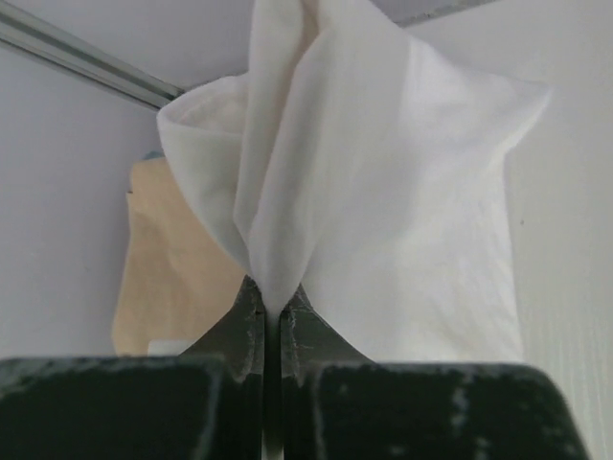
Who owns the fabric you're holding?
I can't tell from the photo who owns it.
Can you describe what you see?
My dark gripper is pinching a piece of white cloth above a pale surface, with a flat tan item partly visible behind it on the left.
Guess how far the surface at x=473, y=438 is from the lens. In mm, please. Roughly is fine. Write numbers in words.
thirty-one millimetres
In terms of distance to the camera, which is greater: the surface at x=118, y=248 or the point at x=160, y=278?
the surface at x=118, y=248
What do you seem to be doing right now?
I seem to be lifting or moving a piece of white cloth with my gripper.
